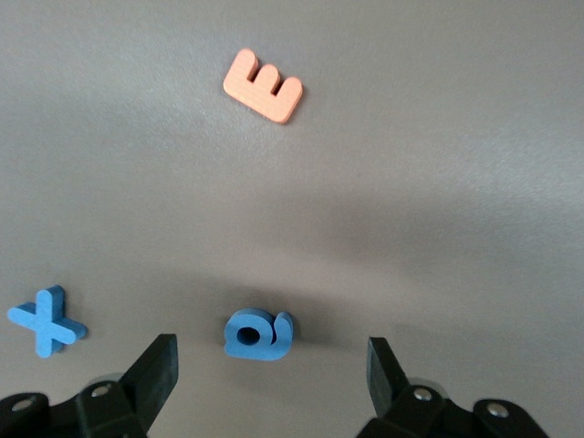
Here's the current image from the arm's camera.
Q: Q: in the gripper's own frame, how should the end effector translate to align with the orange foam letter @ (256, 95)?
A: Correction is 0.2 inches left and 4.7 inches up.
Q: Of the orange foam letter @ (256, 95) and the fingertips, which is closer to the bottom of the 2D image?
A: The fingertips are nearer the bottom of the 2D image than the orange foam letter @ (256, 95).
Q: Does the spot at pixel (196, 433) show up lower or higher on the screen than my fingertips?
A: The spot at pixel (196, 433) is lower in the 2D image.
